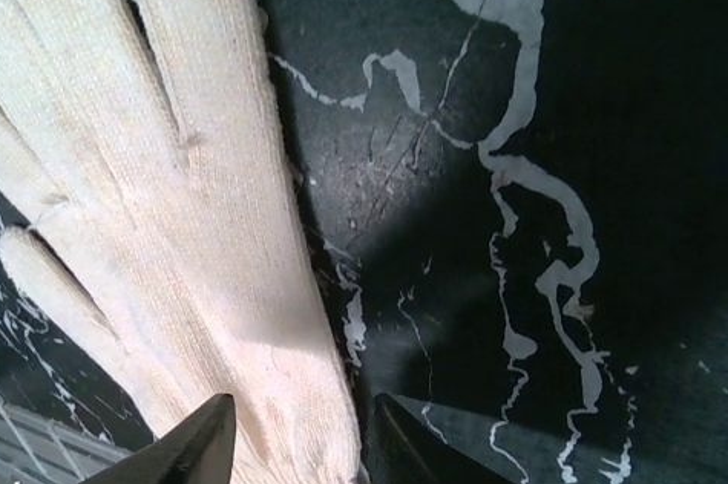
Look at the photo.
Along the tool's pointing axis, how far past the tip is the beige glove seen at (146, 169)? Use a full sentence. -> The approach depth from the fingertips to the beige glove seen at (146, 169) is about 4.3 cm.
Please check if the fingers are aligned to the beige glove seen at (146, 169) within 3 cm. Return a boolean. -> False
